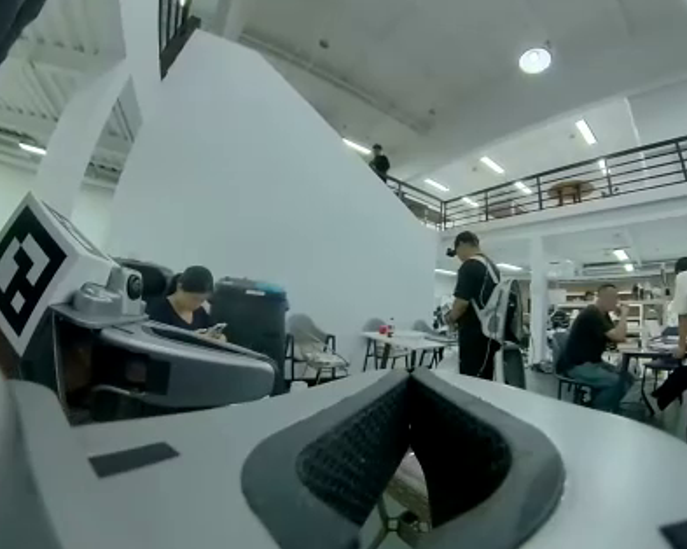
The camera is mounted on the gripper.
For the spot at 353,319 versus the spot at 551,173, the deeper object is the spot at 551,173.
The distance between the camera and the spot at 303,376 comes out to 2.33 m.
The spot at 324,259 is at a depth of 2.93 m.
As the crow flies, the spot at 324,259 to the spot at 261,84 is 2.06 m.
